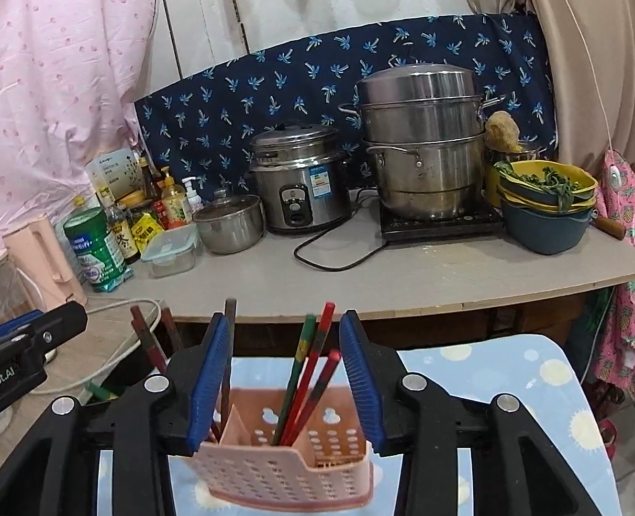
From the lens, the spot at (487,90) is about 0.804 m away.
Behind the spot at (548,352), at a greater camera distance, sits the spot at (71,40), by 0.239 m.
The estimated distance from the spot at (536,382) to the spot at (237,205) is 0.745 m.
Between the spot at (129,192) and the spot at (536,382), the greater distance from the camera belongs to the spot at (129,192).
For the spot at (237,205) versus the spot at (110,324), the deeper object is the spot at (237,205).
